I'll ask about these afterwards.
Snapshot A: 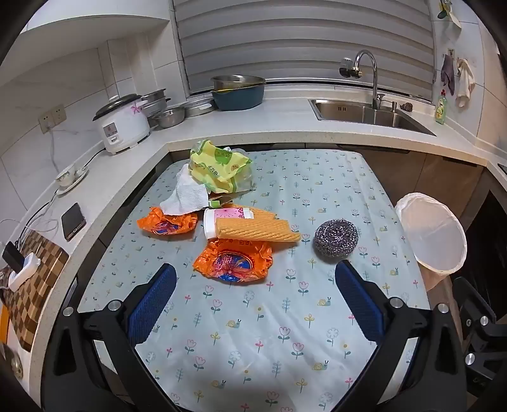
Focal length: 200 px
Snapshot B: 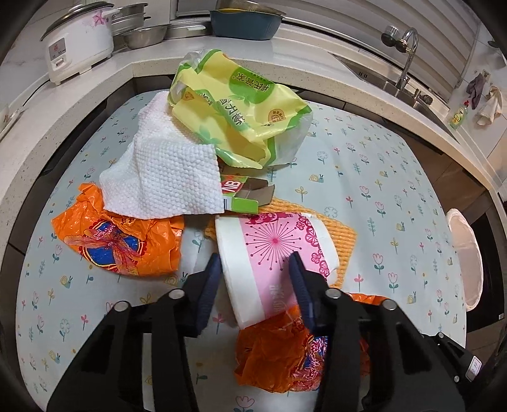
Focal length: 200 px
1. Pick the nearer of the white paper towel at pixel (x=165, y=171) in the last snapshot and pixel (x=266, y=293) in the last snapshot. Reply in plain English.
Between the white paper towel at pixel (x=165, y=171) in the last snapshot and pixel (x=266, y=293) in the last snapshot, the one more in the foreground is pixel (x=266, y=293) in the last snapshot.
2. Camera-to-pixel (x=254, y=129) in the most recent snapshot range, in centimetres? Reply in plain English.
The photo places pixel (x=254, y=129) in the most recent snapshot at a depth of 17.0 cm.
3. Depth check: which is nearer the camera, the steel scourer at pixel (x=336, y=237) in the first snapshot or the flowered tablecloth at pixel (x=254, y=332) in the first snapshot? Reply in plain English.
Of the steel scourer at pixel (x=336, y=237) in the first snapshot and the flowered tablecloth at pixel (x=254, y=332) in the first snapshot, the camera is closer to the flowered tablecloth.
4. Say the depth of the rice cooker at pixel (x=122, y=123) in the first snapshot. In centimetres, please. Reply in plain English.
The depth at the rice cooker at pixel (x=122, y=123) in the first snapshot is 62.2 cm.
